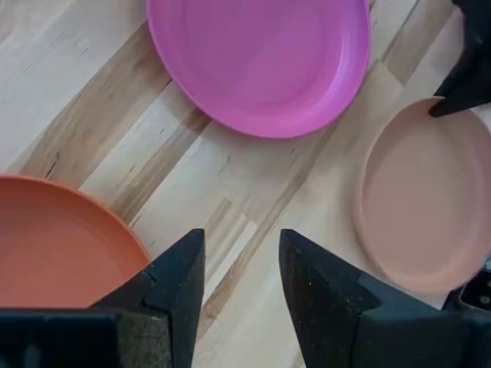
Carrying the magenta plate at pixel x=261, y=61 to the orange-red plate at pixel x=0, y=240 means a horizontal move to the left in the frame.
best vertical move in the frame to get away from the magenta plate at pixel x=261, y=61: down
Vertical direction of the orange-red plate at pixel x=0, y=240 from the magenta plate at pixel x=261, y=61 in the frame: down
